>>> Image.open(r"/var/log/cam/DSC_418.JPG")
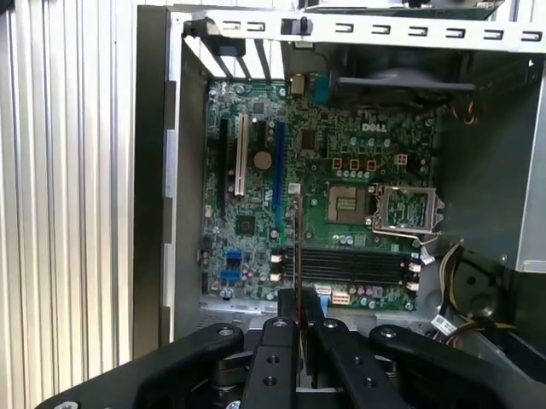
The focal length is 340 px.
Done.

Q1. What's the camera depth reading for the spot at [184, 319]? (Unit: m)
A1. The spot at [184, 319] appears at a camera distance of 0.343 meters.

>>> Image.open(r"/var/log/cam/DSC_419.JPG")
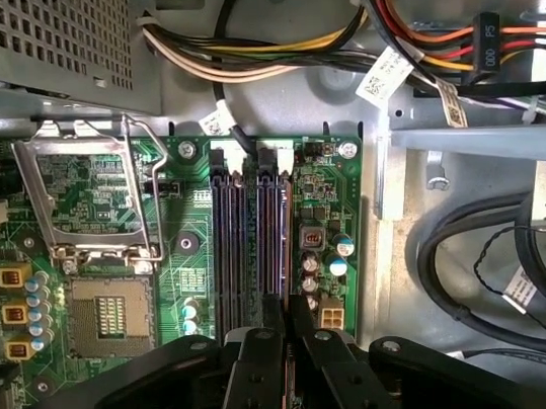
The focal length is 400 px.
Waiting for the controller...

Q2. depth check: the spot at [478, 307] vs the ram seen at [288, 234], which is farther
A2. Between the ram seen at [288, 234] and the spot at [478, 307], the one that lies farther from the camera is the spot at [478, 307].

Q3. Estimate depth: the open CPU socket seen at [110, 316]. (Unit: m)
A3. Along the camera's viewing axis, the open CPU socket seen at [110, 316] is 0.190 meters out.

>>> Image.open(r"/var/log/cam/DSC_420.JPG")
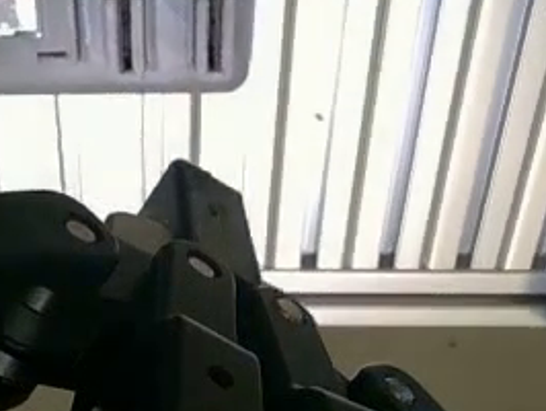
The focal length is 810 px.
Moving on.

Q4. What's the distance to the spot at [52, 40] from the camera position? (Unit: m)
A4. Seen from the camera, the spot at [52, 40] lies at a depth of 0.332 meters.

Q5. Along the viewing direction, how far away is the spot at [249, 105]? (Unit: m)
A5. The depth of the spot at [249, 105] is 0.373 meters.

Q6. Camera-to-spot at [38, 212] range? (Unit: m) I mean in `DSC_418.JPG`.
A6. From the lens, the spot at [38, 212] is about 0.408 meters away.

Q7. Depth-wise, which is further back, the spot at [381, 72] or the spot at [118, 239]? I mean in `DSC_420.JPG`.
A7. Ranking the spot at [381, 72] and the spot at [118, 239] by depth, the farther comes out as the spot at [381, 72].

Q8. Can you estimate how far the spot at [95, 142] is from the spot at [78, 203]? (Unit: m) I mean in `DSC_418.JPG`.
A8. Going straight from the spot at [78, 203] to the spot at [95, 142] covers 0.076 meters.

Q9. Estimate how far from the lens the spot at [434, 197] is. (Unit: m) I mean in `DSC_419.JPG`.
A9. In camera coordinates, the spot at [434, 197] has a depth of 0.199 meters.

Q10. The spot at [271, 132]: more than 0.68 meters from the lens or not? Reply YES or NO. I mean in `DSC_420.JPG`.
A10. NO

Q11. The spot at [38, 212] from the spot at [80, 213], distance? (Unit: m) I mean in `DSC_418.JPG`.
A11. Measured in 3D, the distance from the spot at [38, 212] to the spot at [80, 213] is 0.054 meters.

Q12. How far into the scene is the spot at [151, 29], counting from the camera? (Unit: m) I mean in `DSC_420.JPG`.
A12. Seen from the camera, the spot at [151, 29] lies at a depth of 0.336 meters.

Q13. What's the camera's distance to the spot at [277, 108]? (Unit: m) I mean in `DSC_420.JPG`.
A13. The z-distance from the camera to the spot at [277, 108] is 0.375 meters.

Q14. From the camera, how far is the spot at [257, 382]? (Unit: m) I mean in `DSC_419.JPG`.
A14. The spot at [257, 382] appears at a camera distance of 0.088 meters.

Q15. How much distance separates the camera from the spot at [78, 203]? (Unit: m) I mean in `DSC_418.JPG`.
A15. Looking through the camera, the spot at [78, 203] is about 0.403 meters away.

